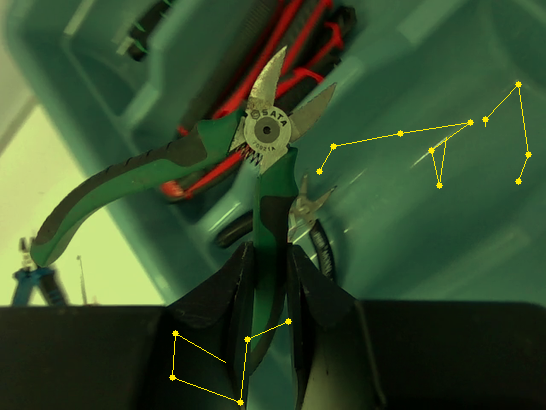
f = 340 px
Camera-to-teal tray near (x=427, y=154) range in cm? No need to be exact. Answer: 23 cm
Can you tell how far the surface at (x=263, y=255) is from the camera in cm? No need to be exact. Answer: 13 cm
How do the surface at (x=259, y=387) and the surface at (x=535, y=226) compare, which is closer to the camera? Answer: The surface at (x=535, y=226)
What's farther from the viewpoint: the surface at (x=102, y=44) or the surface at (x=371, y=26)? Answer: The surface at (x=102, y=44)
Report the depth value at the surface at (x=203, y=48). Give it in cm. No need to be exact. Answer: 25 cm
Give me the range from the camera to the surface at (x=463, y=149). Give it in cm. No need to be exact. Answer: 22 cm
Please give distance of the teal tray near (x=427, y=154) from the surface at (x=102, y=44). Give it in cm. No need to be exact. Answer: 32 cm
